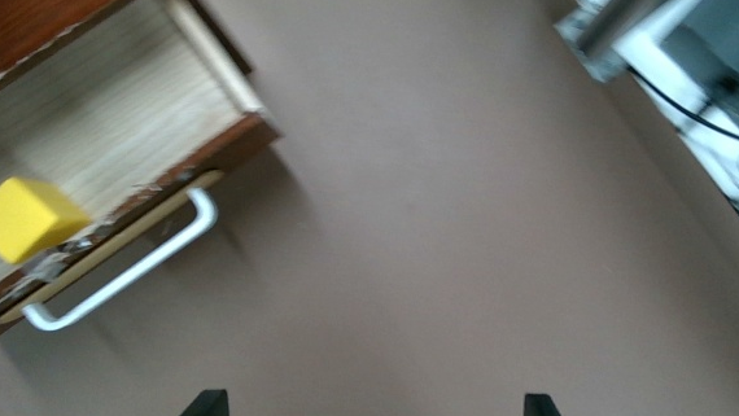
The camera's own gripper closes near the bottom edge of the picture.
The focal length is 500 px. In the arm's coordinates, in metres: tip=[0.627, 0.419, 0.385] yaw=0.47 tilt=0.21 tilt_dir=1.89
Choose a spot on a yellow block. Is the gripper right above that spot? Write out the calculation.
Yellow block: pixel (38, 215)
Where the gripper would land: (391, 310)
Error right in the image ≈ -0.265 m
Error up in the image ≈ 0.090 m
Image right, in the arm's axes = (cos(yaw), sin(yaw)) = (cos(0.47), sin(0.47)) = (0.892, 0.453)
Image up, in the arm's axes = (-sin(yaw), cos(yaw)) = (-0.453, 0.892)
Move = error right · image right + error up · image up = -0.265 · (0.892, 0.453) + 0.090 · (-0.453, 0.892) = (-0.277, -0.040) m
Target = tip + move = (0.627, 0.419) + (-0.277, -0.040) = (0.350, 0.379) m
Length of the move = √((-0.277)² + (-0.040)²) = 0.280 m
Lined up (within 0.02 m)? 0.280 ≥ 0.02, so no
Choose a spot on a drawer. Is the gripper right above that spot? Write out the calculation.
Drawer: pixel (132, 118)
Where the gripper would land: (391, 310)
Error right in the image ≈ -0.218 m
Error up in the image ≈ 0.178 m
Image right, in the arm's axes = (cos(yaw), sin(yaw)) = (cos(0.47), sin(0.47)) = (0.892, 0.453)
Image up, in the arm's axes = (-sin(yaw), cos(yaw)) = (-0.453, 0.892)
Move = error right · image right + error up · image up = -0.218 · (0.892, 0.453) + 0.178 · (-0.453, 0.892) = (-0.275, 0.060) m
Target = tip + move = (0.627, 0.419) + (-0.275, 0.060) = (0.352, 0.479) m
Length of the move = √((-0.275)² + 0.060²) = 0.281 m
Lined up (within 0.02 m)? 0.281 ≥ 0.02, so no
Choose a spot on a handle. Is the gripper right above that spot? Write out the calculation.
Handle: pixel (35, 312)
Where the gripper would land: (391, 310)
Error right in the image ≈ -0.277 m
Error up in the image ≈ 0.016 m
Image right, in the arm's axes = (cos(yaw), sin(yaw)) = (cos(0.47), sin(0.47)) = (0.892, 0.453)
Image up, in the arm's axes = (-sin(yaw), cos(yaw)) = (-0.453, 0.892)
Move = error right · image right + error up · image up = -0.277 · (0.892, 0.453) + 0.016 · (-0.453, 0.892) = (-0.254, -0.111) m
Target = tip + move = (0.627, 0.419) + (-0.254, -0.111) = (0.373, 0.308) m
Length of the move = √((-0.254)² + (-0.111)²) = 0.277 m
Lined up (within 0.02 m)? 0.277 ≥ 0.02, so no
